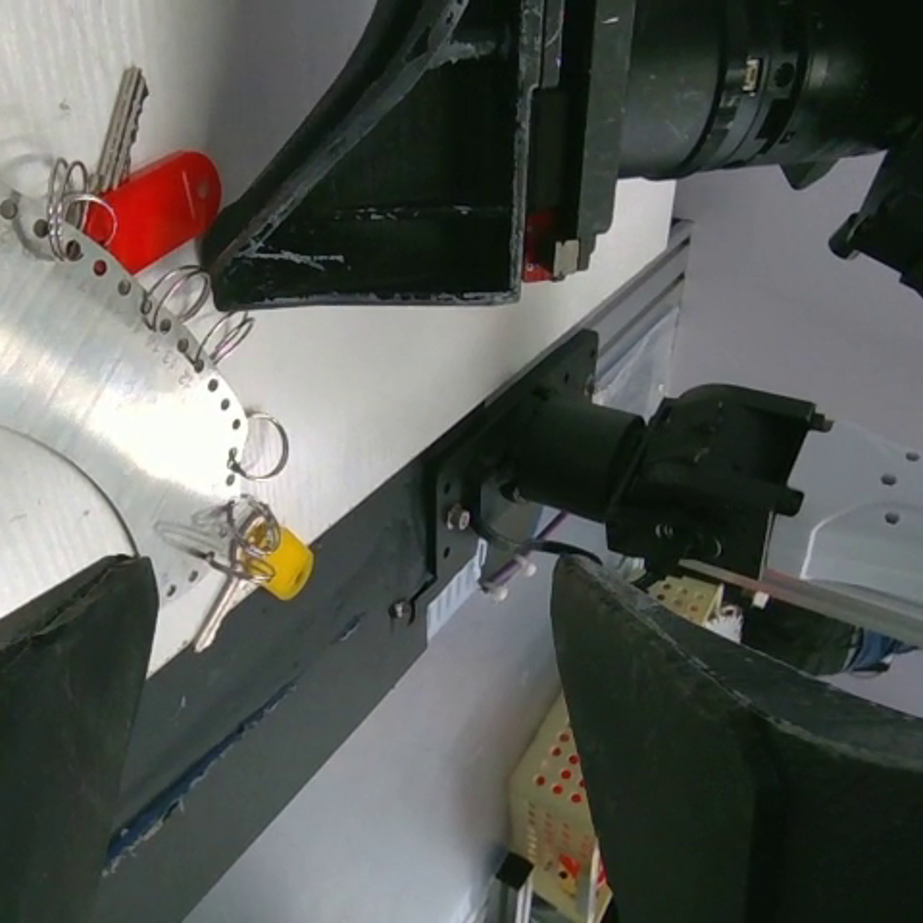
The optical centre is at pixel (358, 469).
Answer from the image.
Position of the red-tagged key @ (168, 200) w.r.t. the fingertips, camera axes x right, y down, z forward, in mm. [-49, -91, 74]
